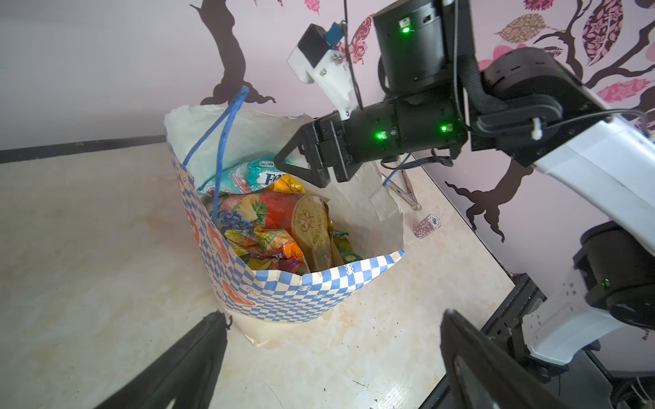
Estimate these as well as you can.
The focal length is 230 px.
- How much reach is still needed along the approach axis to get level with the blue-and-white checked paper bag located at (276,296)?
1. 7 centimetres
2. 11 centimetres
- 2
- Is the blue-and-white checked paper bag leftward or rightward of the gripper?
1. left
2. right
- 1
